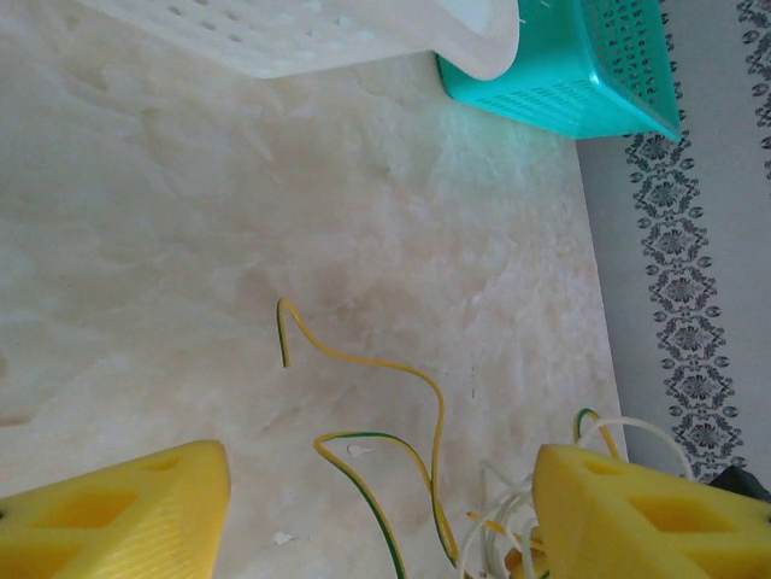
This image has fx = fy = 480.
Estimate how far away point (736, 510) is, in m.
0.066
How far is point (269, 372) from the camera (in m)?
0.196
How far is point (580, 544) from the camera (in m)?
0.076
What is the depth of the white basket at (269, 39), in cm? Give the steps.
Actual size ≈ 12.9 cm
Opposite edges: (165, 39), (517, 39)
Apparent size = 517 - 165 = 352 px
Distance = focal length * actual size / apparent size = 480 * 12.9 / 352 = 17.6 cm
